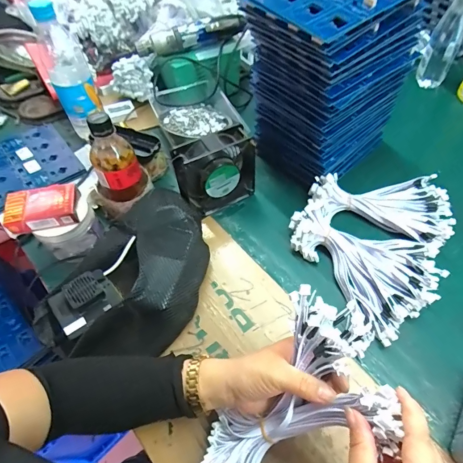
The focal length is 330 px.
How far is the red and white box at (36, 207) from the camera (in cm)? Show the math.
Opposite edges: (1, 216), (79, 199)
Actual span ≈ 10.9 cm
Span in pixels = sqrt((79 - 1)^2 + (216 - 199)^2) = 80 px
Distance = focal length * actual span / span in pixels = 330 * 10.9 / 80 = 45.0 cm
